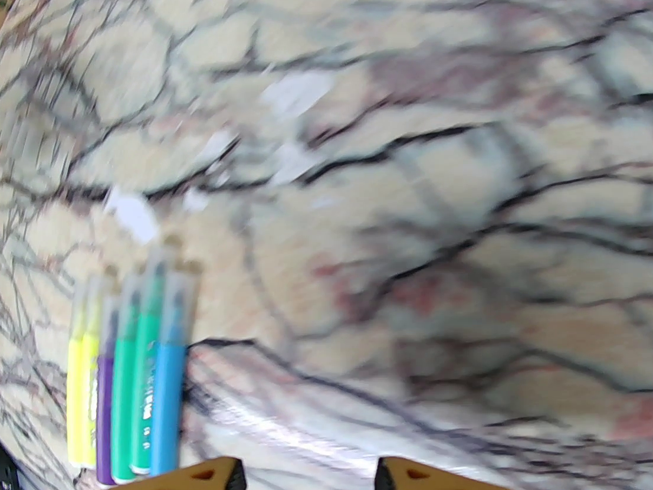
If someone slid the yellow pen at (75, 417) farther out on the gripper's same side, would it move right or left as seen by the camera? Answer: left
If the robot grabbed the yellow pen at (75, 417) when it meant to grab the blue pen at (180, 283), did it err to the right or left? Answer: left
